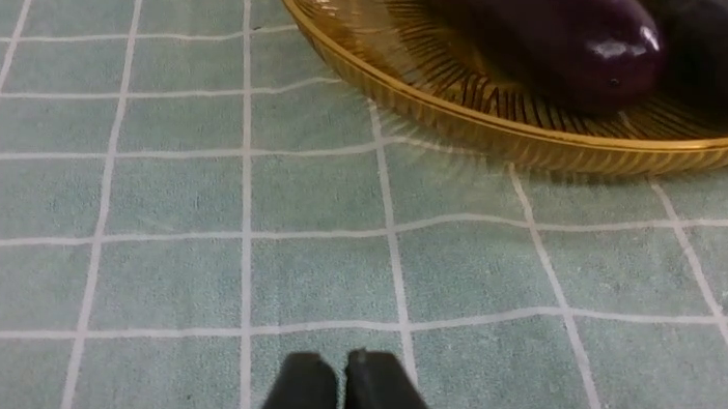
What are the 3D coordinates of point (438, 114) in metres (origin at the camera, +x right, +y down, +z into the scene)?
(0.024, -0.029, 0.302)

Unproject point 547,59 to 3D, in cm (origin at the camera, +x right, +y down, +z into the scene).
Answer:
(6.4, -5.1, 33.1)

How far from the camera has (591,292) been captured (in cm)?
28.8

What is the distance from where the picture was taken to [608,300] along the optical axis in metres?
0.29

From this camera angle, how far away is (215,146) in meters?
0.33

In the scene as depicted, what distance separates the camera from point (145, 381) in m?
0.26

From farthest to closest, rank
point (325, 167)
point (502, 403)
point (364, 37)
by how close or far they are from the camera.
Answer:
point (364, 37), point (325, 167), point (502, 403)

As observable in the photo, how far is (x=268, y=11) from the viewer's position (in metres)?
0.39

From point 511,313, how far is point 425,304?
1.00 inches

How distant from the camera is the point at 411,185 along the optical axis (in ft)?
1.05

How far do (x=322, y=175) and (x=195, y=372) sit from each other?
3.54 inches

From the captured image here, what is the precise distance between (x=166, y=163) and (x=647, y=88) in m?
0.17

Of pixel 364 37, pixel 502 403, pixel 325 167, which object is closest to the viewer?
pixel 502 403

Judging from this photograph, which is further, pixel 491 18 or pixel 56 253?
pixel 491 18

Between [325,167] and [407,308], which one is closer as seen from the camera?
[407,308]

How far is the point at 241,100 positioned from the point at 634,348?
165 mm

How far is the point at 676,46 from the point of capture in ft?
1.12

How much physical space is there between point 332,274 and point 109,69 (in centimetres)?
13.5

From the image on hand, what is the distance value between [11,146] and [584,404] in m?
0.21

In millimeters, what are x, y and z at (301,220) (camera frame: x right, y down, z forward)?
(-21, 5, 305)

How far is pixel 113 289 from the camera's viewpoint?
28.0cm

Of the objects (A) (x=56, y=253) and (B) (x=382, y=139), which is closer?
(A) (x=56, y=253)

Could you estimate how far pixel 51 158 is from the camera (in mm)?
321
